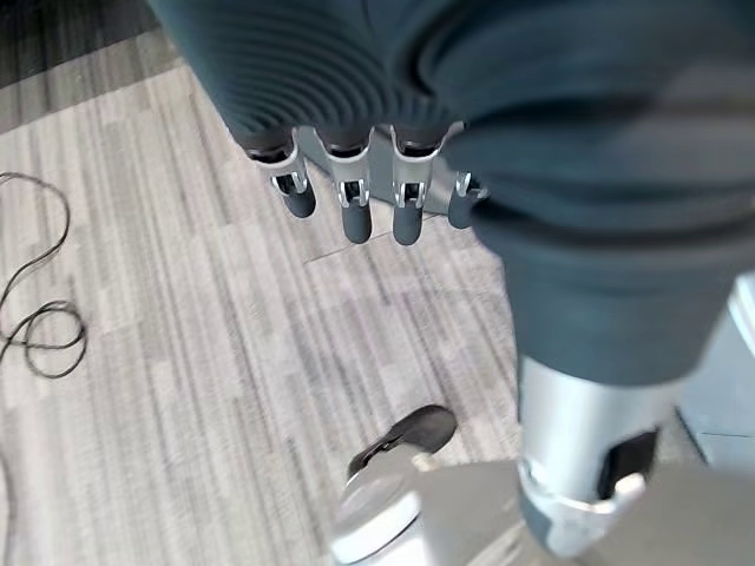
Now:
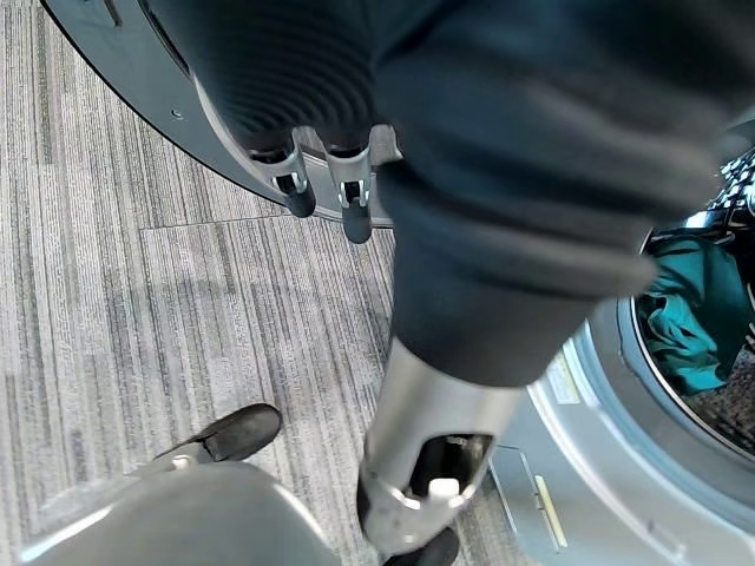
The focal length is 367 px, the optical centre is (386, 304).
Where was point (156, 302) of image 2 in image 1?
[328, 323]
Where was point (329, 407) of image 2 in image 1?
[500, 404]
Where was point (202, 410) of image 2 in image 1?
[382, 414]
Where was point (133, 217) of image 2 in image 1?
[298, 254]
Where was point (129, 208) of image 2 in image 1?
[293, 246]
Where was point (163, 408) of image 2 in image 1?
[351, 414]
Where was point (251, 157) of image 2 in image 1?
on the gripper
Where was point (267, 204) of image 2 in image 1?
hidden
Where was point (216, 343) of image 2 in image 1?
[383, 352]
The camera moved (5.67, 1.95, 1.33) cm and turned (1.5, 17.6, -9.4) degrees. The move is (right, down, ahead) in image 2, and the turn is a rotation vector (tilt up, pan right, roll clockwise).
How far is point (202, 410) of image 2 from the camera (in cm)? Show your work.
In image 1: (382, 414)
Lens distortion: small
Corrected for the turn = (382, 414) rotated by (-1.5, -17.6, 9.4) degrees = (244, 420)
Disparity in x = 244 - 202 = 42 px
Pixels from centre = 244 - 386 = -142 px
Depth = (focal length × move right - pixels from centre × move ahead) / disparity = (367 × 5.67 - (-142) × 1.33) / 42 = (2080.89 - (-188.86)) / 42 = 2269.75 / 42 = 54.0 cm
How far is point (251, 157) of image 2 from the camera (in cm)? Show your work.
In image 1: it moves with the camera, so can't triangulate
Estimated depth ≈ 11.0 cm
